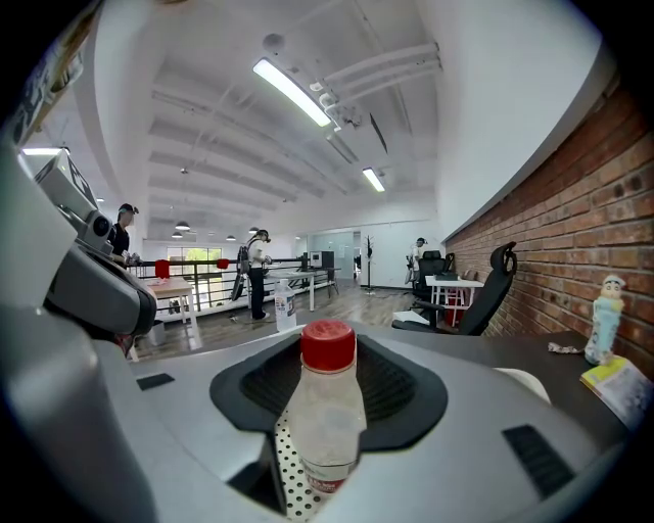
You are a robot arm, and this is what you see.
Q: Compared with the red cap at column 329, row 346, is point column 369, row 217 closer to the camera?
A) No
B) Yes
A: A)
Q: From where this photo was taken, how far away is point column 336, row 203?
A) 5.63 m
B) 12.23 m
A: A)
Q: please estimate depth for point column 404, row 306
A) 5.59 m
B) 2.94 m
A: B)
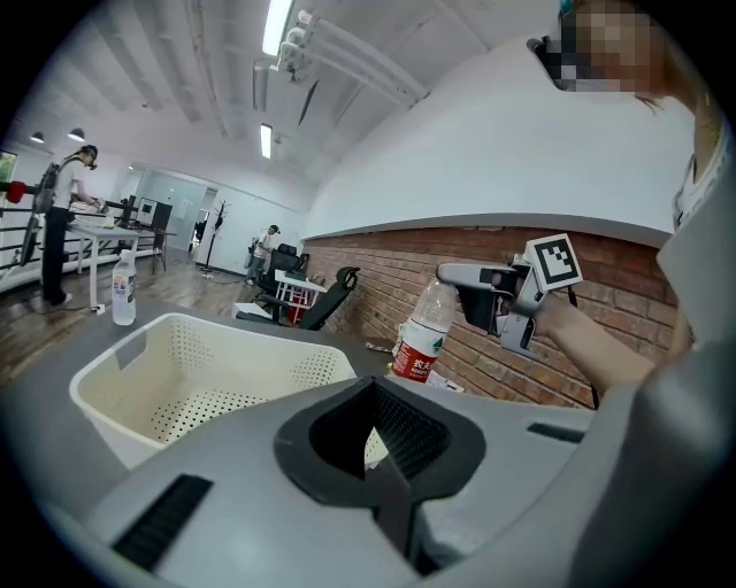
Q: Compared with the bottle at column 423, row 334, is point column 234, row 334 closer to the camera?
A) Yes
B) No
A: B)
Q: From where this photo was taken, how far away is point column 421, row 343?
A) 0.57 m
B) 0.23 m
C) 0.90 m
D) 0.37 m
A: B)
Q: please estimate depth for point column 400, row 244
A) 0.67 m
B) 1.12 m
C) 0.24 m
D) 0.40 m
A: B)
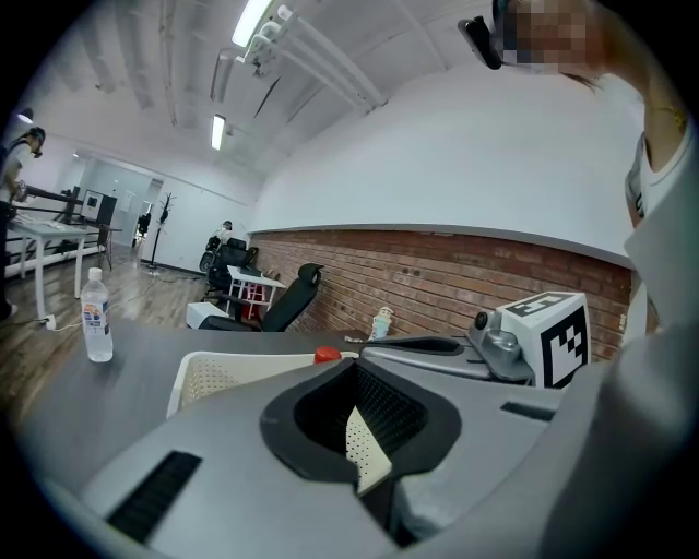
Q: Compared with the red cap at column 329, row 355, is the box wall at column 220, row 377 closer to the camera?
A) No
B) Yes
A: A)
Q: From where this photo was taken, how far away is point column 322, row 325?
A) 1.31 m
B) 0.59 m
A: A)
Q: please estimate depth for point column 393, row 264
A) 0.28 m
B) 0.52 m
C) 0.98 m
A: C)
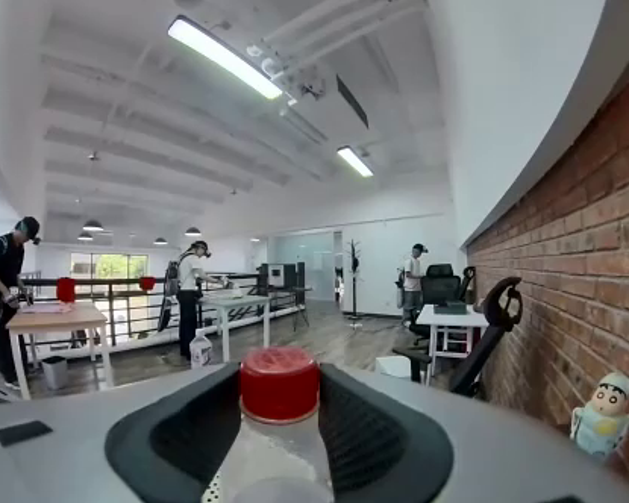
Q: Compared with point column 425, row 117, is point column 356, row 253 closer to the camera?
A) Yes
B) No
A: B)
Q: From where this photo was taken, how far away is point column 182, row 94?
A) 0.62 m
B) 2.36 m
C) 1.21 m
A: B)
Q: please estimate depth for point column 79, row 258
A) 19.13 m
B) 6.87 m
C) 4.11 m
D) 11.46 m
A: C)
